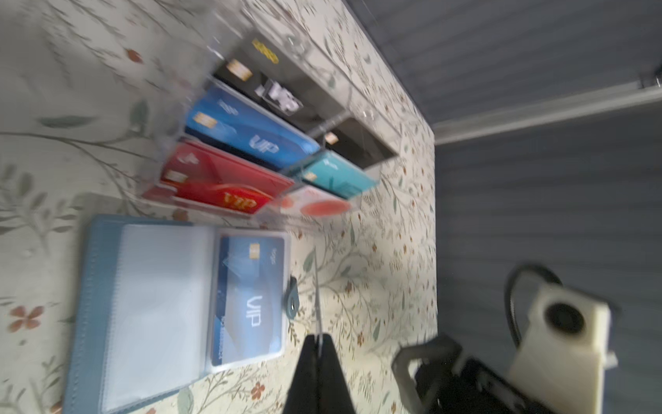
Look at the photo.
Prompt: What distance separates the point at 550,227 from the camera? A rough figure will do.
Response: 63 cm

Prompt: Give me the depth of the point at 504,386. A rough figure will do.
Response: 21 cm

Prompt: What depth would a depth sensor at the camera report for the point at 349,51? A rough figure will do.
Response: 40 cm

Prompt: which is nearer, the point at 290,77 or the point at 315,161
Response: the point at 290,77

Prompt: Measured from the camera, is the point at 518,122 farther than the point at 4,397? (Y/N)
Response: Y

Prompt: What's the as-the-crow-flies distance from the point at 550,227 to the point at 349,51? A rough figure will do.
Response: 58 cm

Prompt: Find the distance between the point at 4,397 and the point at 518,122. A rough figure will do.
Response: 90 cm

